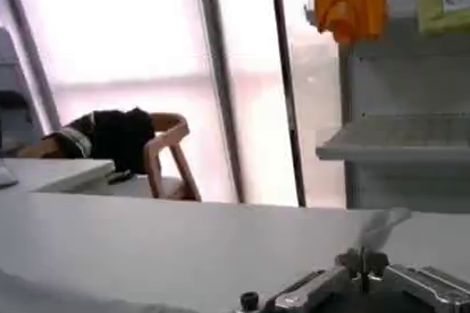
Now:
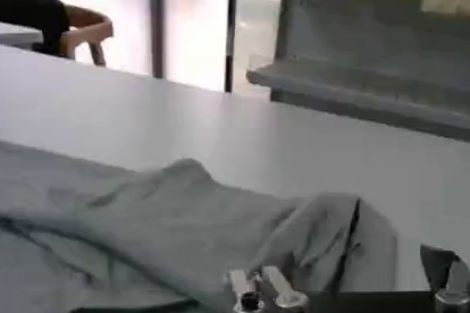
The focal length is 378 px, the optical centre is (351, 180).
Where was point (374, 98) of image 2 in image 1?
[465, 150]
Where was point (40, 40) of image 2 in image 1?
[112, 169]
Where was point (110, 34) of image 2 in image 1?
[187, 132]
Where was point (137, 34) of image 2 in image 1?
[211, 125]
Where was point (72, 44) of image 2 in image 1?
[153, 154]
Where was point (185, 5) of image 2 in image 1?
[251, 93]
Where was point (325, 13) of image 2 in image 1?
[387, 63]
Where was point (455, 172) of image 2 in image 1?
out of view
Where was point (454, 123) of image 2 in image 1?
out of view
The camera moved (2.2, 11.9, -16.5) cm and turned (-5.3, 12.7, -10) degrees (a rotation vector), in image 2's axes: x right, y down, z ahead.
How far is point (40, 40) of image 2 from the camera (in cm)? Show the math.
Match in image 1: (112, 169)
Lens distortion: too large to triangulate
Depth ≈ 87.5 cm
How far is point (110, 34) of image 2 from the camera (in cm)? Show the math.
Match in image 1: (187, 132)
Lens distortion: small
With the camera's turn undone = (187, 132) rotated by (5.3, -12.7, 10) degrees = (87, 47)
Shift in x = 87 - 110 = -23 px
Pixels from centre = 87 - 351 = -264 px
Depth = (focal length · move right - pixels from centre · move ahead) / shift = (378 · 2.2 - (-264) · (-16.5)) / (-23) = (831.6 - 4356) / (-23) = -3524.4 / (-23) = 153.2 cm
